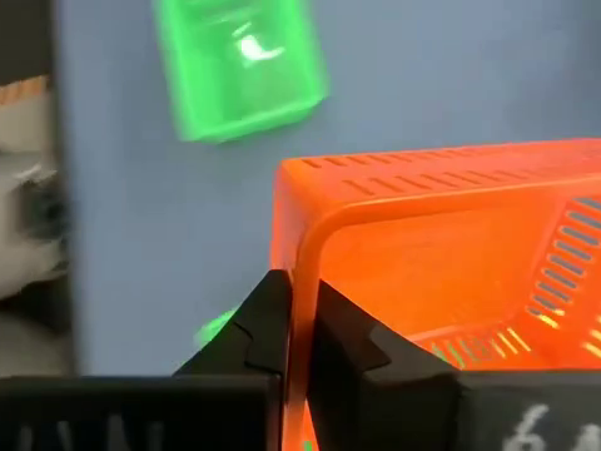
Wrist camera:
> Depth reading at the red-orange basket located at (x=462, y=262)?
approx. 165 millimeters
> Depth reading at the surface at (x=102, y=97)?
approx. 390 millimeters
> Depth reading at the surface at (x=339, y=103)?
approx. 364 millimeters
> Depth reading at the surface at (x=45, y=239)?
approx. 353 millimeters
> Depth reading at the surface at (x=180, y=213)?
approx. 364 millimeters
